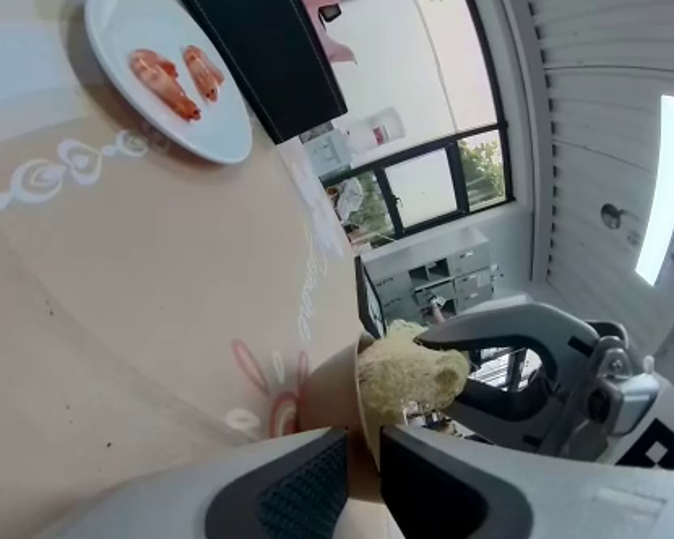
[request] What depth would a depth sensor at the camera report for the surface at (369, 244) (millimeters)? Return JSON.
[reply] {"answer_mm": 2939}
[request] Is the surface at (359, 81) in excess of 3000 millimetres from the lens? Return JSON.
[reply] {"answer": false}
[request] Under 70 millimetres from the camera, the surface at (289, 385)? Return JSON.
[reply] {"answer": false}
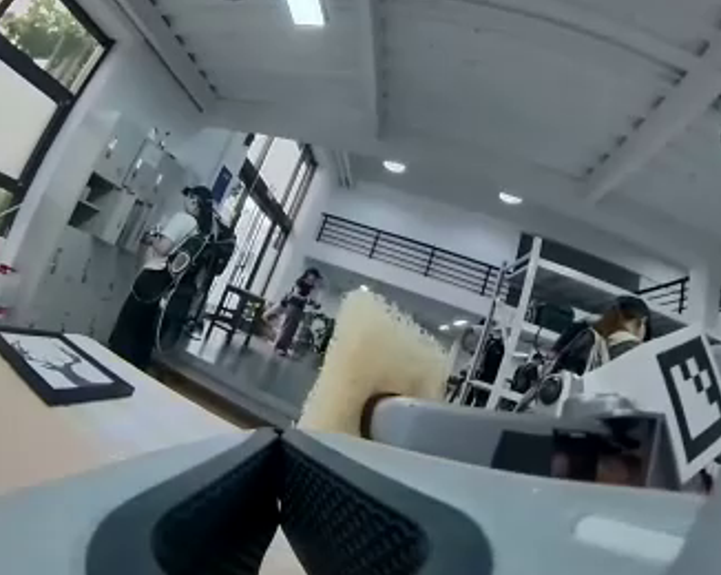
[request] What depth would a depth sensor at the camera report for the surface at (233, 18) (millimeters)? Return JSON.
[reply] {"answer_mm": 1996}
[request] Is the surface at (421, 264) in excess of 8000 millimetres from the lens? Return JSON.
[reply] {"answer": false}
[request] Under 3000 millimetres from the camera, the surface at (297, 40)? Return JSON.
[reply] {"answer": true}
